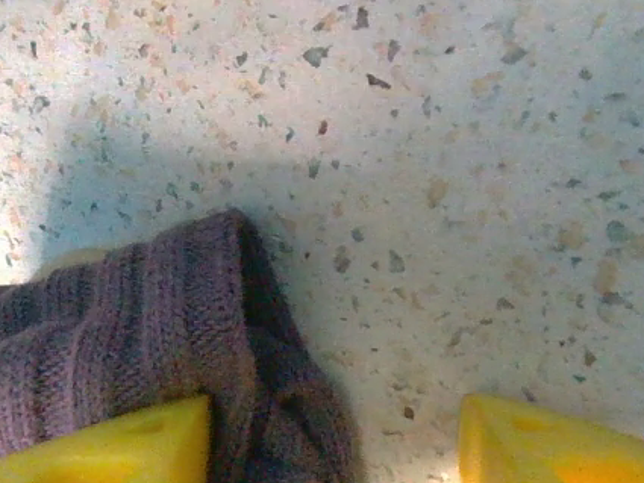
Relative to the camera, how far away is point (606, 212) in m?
0.08

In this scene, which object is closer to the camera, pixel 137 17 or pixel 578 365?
pixel 578 365

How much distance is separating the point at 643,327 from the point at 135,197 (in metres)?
0.09

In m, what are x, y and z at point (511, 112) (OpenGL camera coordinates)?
(0.027, 0.018, -0.083)

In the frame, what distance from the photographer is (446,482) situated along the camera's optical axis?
10.0 centimetres

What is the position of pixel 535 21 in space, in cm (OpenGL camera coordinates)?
(2.9, 3.0, -7.9)

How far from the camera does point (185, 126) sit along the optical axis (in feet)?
0.37

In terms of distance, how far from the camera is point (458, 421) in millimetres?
97

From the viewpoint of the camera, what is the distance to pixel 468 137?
8.6 centimetres

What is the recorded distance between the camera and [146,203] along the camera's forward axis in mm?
121

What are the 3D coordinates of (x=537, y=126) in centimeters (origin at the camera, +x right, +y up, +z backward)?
(3.0, 1.6, -8.1)

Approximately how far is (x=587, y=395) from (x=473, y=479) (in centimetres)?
2.0

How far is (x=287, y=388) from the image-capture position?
3.94 inches

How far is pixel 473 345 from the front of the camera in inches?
3.64

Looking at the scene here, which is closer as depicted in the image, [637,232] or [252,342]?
[637,232]

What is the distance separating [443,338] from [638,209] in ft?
0.11

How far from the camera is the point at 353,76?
93mm

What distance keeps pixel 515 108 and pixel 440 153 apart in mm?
13

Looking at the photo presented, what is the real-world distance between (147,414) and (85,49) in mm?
78

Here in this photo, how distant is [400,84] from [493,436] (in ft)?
0.17
